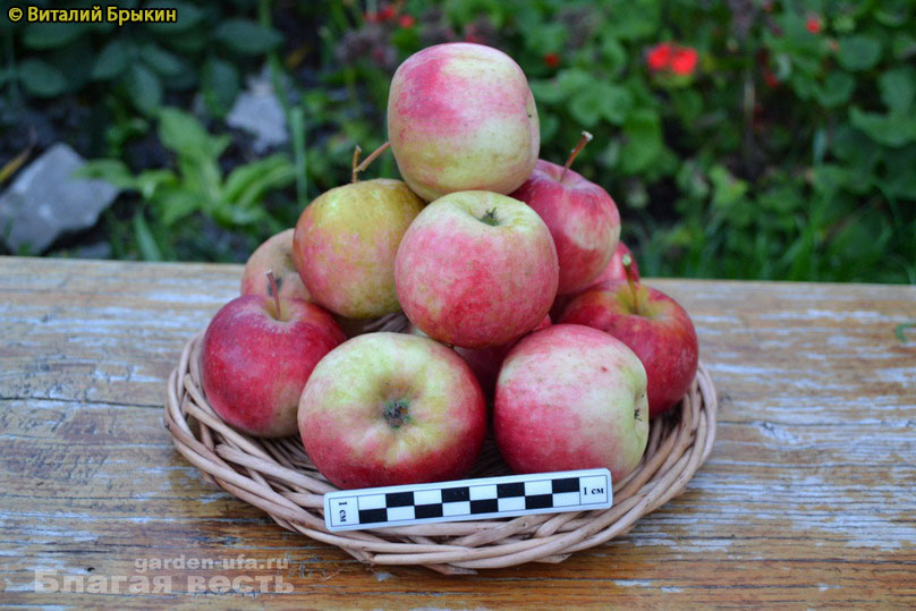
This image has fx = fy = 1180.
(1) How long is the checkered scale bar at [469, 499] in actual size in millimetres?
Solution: 102mm
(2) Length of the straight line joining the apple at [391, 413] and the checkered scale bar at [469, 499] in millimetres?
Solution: 42mm
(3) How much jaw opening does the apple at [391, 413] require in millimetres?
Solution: 68mm
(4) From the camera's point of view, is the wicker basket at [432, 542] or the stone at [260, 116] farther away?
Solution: The stone
